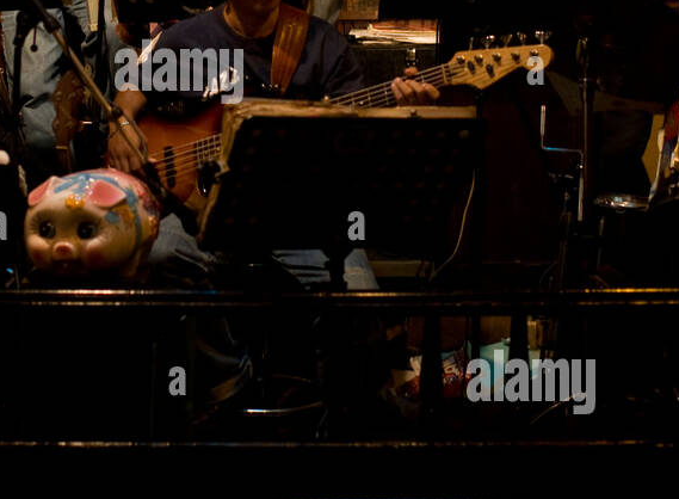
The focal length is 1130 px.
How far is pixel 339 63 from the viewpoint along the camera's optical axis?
15.2ft

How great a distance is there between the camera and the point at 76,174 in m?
3.64

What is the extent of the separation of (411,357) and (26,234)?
6.89 ft

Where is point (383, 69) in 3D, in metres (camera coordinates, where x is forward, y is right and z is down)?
(6.32, 0.25, -1.00)

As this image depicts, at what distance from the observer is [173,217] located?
14.1ft

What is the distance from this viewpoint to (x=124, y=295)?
305 centimetres

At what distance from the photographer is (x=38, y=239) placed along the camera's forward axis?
11.7 ft

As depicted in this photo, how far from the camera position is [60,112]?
16.3ft

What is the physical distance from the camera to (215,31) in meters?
4.64

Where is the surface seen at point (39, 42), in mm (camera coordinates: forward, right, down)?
(5552, -1513, -1044)

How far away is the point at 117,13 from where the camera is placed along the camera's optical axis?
4.22 m

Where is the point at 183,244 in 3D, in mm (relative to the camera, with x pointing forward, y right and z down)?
(4205, -581, -18)

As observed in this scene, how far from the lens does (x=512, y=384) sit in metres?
4.17
